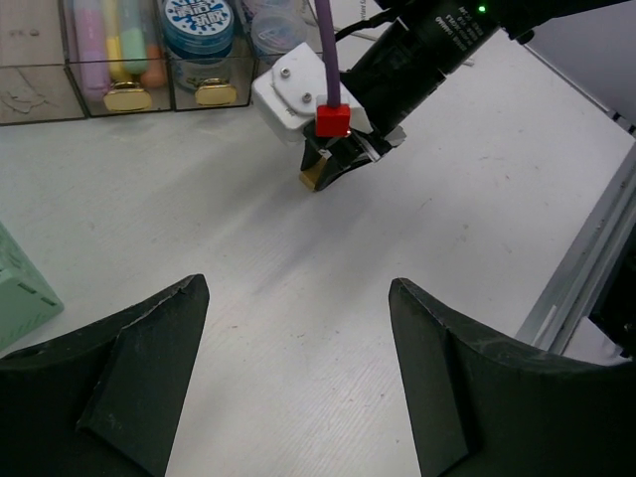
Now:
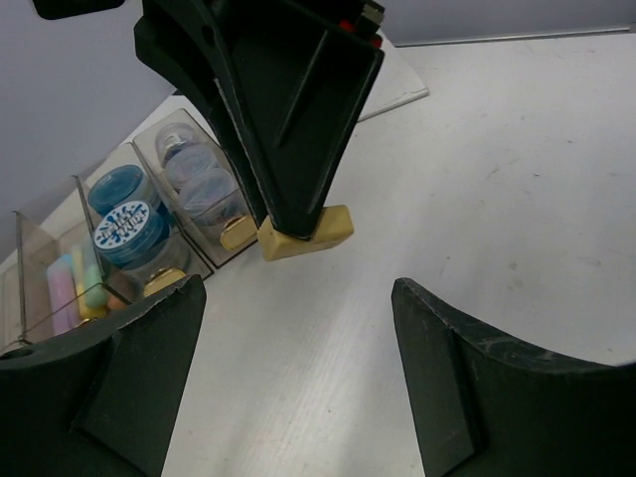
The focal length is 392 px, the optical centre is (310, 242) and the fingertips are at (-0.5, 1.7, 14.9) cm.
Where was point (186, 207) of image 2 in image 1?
[260, 35]
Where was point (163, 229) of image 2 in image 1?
[230, 43]
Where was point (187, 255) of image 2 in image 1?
[242, 79]
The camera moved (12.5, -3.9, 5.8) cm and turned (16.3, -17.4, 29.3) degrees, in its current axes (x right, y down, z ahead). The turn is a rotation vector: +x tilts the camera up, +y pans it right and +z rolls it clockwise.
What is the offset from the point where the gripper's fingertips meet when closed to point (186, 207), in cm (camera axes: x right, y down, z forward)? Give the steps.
In image 1: (260, 35)
Lens distortion: small
Without the rotation = (260, 35) rotated by (-16.3, 17.4, -29.3) degrees = (316, 177)
Parallax in x = 316 − 186 = 130 px
Pixels from centre = 316 − 310 = 6 px
Depth = (focal length × move right − pixels from centre × move ahead) / parallax = (392 × 12.5 − 6 × 5.8) / 130 = (4900 − 34.8) / 130 = 4865.2 / 130 = 37.4 cm
Right of the camera = (x − centre x) × depth / focal length = (186 − 310) × 37.4 / 392 = -11.8 cm
Down from the camera = (y − centre y) × depth / focal length = (207 − 242) × 37.4 / 392 = -3.3 cm
From the fingertips = (right, down, depth) − fingertips = (-11.8, -3.3, 37.4) − (-0.5, 1.7, 14.9) = (-11.3, -5.0, 22.5) cm
Between the fingers? no
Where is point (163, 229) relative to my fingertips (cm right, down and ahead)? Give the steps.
In image 1: (230, 43)
Lens distortion: small
Without the rotation = (230, 43) rotated by (-16.3, 17.4, -29.3) degrees = (297, 197)
Parallax in x = 297 − 163 = 134 px
Pixels from centre = 297 − 310 = -13 px
Depth = (focal length × move right − pixels from centre × move ahead) / parallax = (392 × 12.5 − (-13) × 5.8) / 134 = (4900 − (-75.4)) / 134 = 4975.4 / 134 = 37.1 cm
Right of the camera ≈ -14.1 cm
Down from the camera ≈ -1.3 cm
From the fingertips = (right, down, depth) − fingertips = (-14.1, -1.3, 37.1) − (-0.5, 1.7, 14.9) = (-13.6, -3.0, 22.2) cm
Between the fingers? no
